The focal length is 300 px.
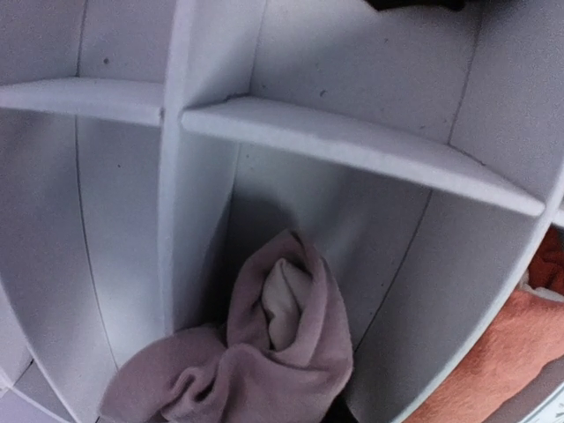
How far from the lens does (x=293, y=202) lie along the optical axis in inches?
3.38

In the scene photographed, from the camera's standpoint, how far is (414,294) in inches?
2.96

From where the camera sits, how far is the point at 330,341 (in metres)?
0.063

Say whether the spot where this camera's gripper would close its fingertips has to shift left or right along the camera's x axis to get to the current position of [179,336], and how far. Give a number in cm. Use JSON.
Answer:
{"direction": "left", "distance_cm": 2.1}

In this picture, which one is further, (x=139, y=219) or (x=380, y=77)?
(x=139, y=219)

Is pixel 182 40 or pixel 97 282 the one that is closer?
pixel 182 40

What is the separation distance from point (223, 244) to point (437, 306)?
0.203 feet

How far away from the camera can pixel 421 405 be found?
71 millimetres

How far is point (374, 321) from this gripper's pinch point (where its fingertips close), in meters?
0.036

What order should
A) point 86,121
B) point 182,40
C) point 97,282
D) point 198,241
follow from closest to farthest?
point 182,40, point 198,241, point 86,121, point 97,282

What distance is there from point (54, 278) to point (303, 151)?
10.1cm

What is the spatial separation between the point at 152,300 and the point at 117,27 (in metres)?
0.099

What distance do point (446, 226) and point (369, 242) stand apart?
0.086ft

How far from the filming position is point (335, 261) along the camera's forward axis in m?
0.092

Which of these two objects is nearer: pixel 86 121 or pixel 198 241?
pixel 198 241

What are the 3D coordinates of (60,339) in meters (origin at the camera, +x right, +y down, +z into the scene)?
(-0.085, 0.052, 0.088)

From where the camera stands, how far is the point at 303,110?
0.204 ft

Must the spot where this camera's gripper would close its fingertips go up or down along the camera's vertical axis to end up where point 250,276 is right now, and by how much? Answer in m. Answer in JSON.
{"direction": "up", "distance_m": 0.033}

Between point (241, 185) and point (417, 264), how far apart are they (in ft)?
0.181

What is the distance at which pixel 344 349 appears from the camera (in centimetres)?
6.2

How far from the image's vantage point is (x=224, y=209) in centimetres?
7.9

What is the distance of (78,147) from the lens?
0.282ft

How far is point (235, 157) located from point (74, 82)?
0.048m

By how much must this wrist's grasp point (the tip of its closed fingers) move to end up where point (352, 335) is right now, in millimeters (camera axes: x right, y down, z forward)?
(28, -3, 11)

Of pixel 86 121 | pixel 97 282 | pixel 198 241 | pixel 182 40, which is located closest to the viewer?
pixel 182 40

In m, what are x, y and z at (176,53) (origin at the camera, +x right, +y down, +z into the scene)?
(-0.013, -0.019, 0.032)

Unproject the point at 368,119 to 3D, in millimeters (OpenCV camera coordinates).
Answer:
(23, -23, 74)
